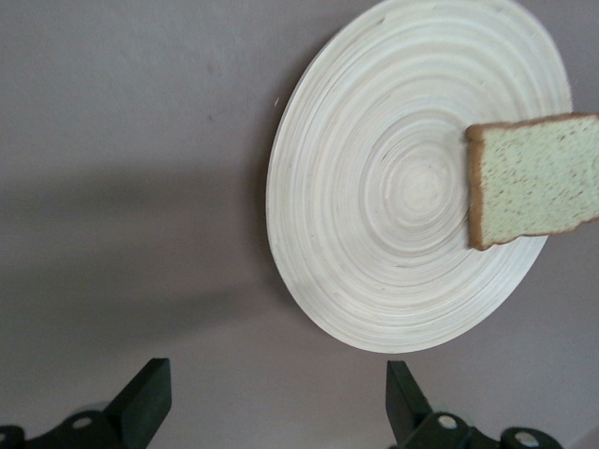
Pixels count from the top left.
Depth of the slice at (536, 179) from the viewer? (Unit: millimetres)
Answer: Roughly 321 mm from the viewpoint.
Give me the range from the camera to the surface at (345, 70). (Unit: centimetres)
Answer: Roughly 24.6 cm.
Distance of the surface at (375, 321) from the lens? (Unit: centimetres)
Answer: Estimated at 31.9 cm.
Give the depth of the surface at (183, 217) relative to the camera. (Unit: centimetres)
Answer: Looks like 26.5 cm.
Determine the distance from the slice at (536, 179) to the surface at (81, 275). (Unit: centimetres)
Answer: Just about 37.5 cm.
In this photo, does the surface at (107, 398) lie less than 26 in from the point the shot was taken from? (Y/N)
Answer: Y.
